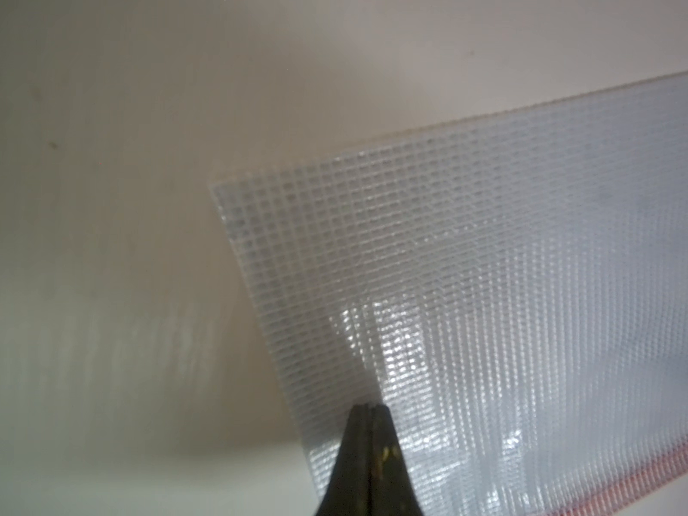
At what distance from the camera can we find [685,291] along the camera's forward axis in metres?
0.103

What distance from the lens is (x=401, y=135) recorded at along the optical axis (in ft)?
0.246

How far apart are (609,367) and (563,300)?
1.62 inches

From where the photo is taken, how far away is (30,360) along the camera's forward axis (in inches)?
3.00

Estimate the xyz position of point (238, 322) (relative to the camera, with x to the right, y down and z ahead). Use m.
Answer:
(-0.028, 0.016, 0.081)

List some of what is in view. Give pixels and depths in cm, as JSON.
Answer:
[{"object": "bag", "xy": [516, 290], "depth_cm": 9.2}]

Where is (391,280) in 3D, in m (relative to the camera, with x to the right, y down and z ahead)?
(0.015, 0.006, 0.085)

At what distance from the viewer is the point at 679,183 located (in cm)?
9.1

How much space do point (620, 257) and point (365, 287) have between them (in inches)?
3.68

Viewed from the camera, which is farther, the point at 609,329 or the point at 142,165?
the point at 609,329

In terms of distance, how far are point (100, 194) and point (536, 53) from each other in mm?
115

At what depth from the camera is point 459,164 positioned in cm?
7.8

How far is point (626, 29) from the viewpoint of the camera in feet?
0.251

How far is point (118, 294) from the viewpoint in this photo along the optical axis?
0.076m

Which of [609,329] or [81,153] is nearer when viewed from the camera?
[81,153]

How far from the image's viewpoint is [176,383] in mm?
84

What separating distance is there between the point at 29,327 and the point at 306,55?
8.8 centimetres

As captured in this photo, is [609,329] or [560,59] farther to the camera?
[609,329]
